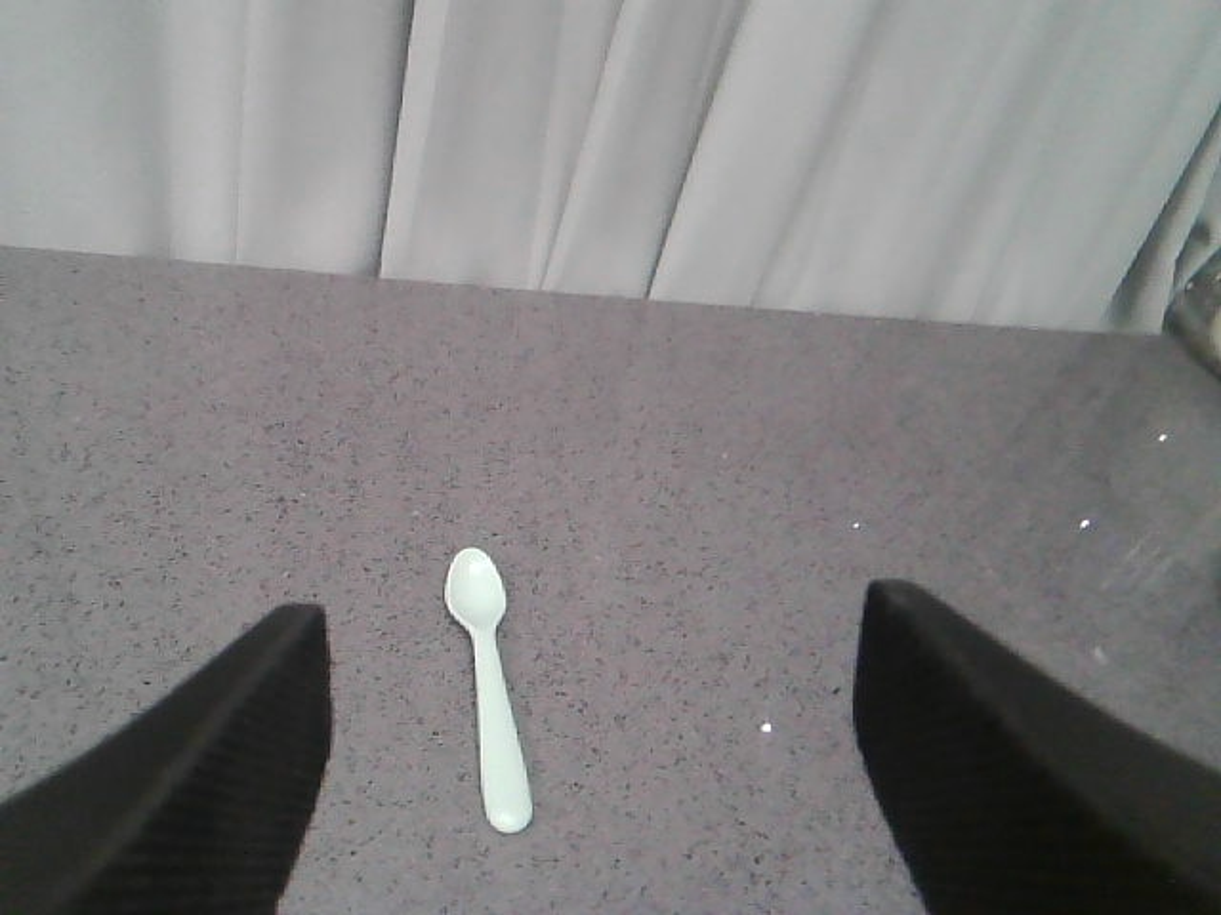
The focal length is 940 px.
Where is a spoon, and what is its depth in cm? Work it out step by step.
Position in the image: (491, 708)
Edges: (466, 550), (519, 829)
Size in pixels = √((519 − 466)² + (829 − 550)²) = 284 px
Actual size ≈ 15.3 cm
Depth = focal length × actual size / size in pixels = 940 × 15.3 / 284 = 50.6 cm
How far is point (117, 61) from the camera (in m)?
0.61
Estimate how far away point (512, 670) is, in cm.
49.9
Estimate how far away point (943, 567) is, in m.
0.63
